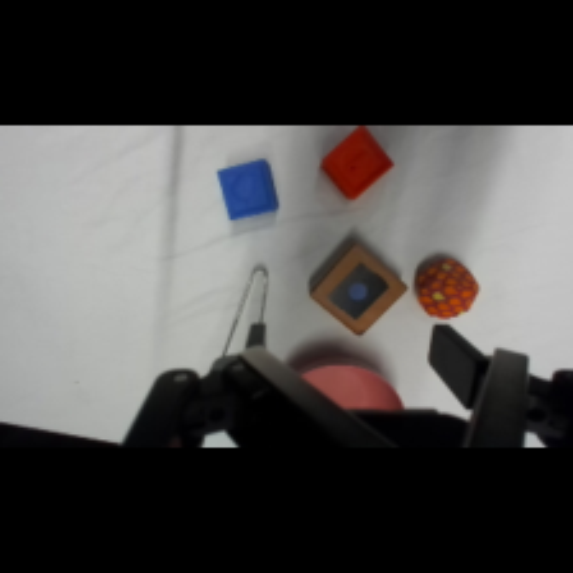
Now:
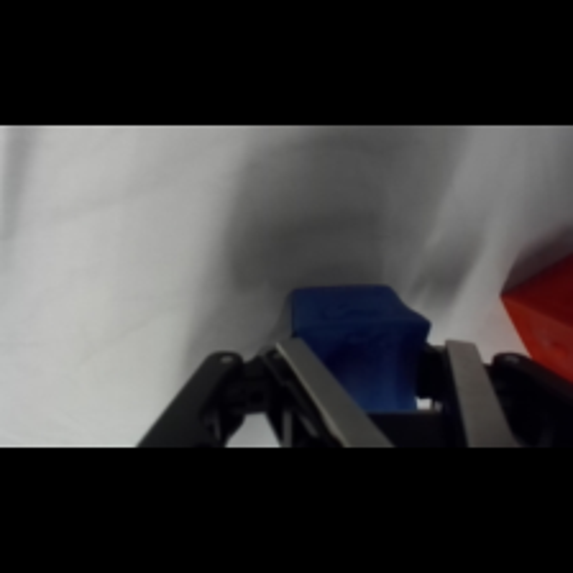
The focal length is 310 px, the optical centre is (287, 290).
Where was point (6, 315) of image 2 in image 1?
[102, 205]
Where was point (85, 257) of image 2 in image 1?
[133, 172]
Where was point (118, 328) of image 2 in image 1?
[150, 205]
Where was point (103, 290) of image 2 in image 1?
[142, 187]
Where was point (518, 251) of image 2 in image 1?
[323, 142]
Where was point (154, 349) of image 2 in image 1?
[167, 214]
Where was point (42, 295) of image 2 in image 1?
[116, 193]
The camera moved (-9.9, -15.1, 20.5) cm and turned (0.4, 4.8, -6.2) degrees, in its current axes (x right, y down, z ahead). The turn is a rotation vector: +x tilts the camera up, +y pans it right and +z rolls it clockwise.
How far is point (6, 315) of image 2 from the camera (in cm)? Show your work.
Match in image 1: (102, 205)
Lens distortion: small
With the camera's turn undone = (102, 205) rotated by (-0.4, -4.8, 6.2) degrees = (76, 181)
Disparity in y = 181 - 315 = -134 px
Pixels from centre = 181 - 290 = -109 px
Depth = (focal length * move down - pixels from centre * move ahead) / disparity = (310 * (-15.1) - (-109) * 20.5) / (-134) = (-4681 - (-2234.5)) / (-134) = -2446.5 / (-134) = 18.3 cm
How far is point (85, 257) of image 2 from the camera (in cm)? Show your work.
Match in image 1: (133, 172)
Lens distortion: small
With the camera's turn undone = (133, 172) rotated by (-0.4, -4.8, 6.2) degrees = (114, 151)
Disparity in y = 151 - 257 = -106 px
Pixels from centre = 151 - 290 = -139 px
Depth = (focal length * move down - pixels from centre * move ahead) / disparity = (310 * (-15.1) - (-139) * 20.5) / (-106) = (-4681 - (-2849.5)) / (-106) = -1831.5 / (-106) = 17.3 cm
